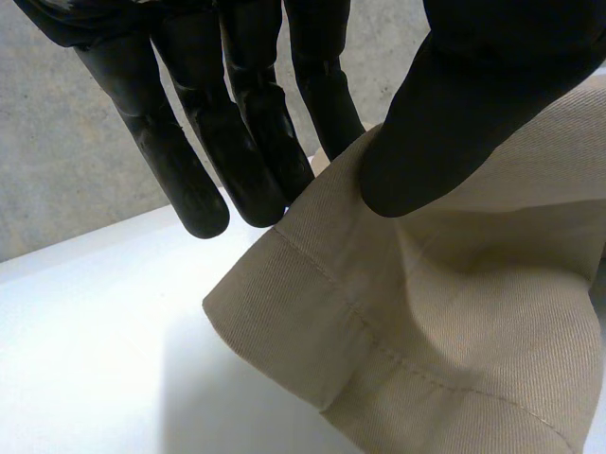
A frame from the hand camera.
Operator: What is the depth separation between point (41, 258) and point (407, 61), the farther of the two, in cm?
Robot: 16.9
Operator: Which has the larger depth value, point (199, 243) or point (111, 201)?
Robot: point (111, 201)
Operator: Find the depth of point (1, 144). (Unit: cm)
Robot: 54.6
